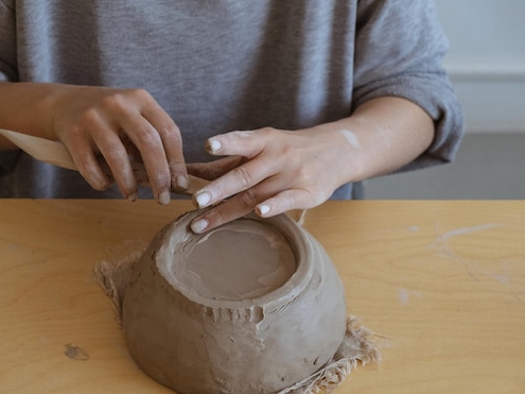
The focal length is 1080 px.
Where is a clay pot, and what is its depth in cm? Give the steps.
Pixel: (234, 309)
Edges: (124, 318), (343, 298)
Span in the image = √((343 - 124)² + (318 - 298)²) = 220 px
Physical span ≈ 20.5 cm
Depth = focal length × physical span / span in the image = 1080 × 20.5 / 220 = 100.6 cm
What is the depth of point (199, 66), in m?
1.290
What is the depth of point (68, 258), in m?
1.142
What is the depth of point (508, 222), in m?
1.185
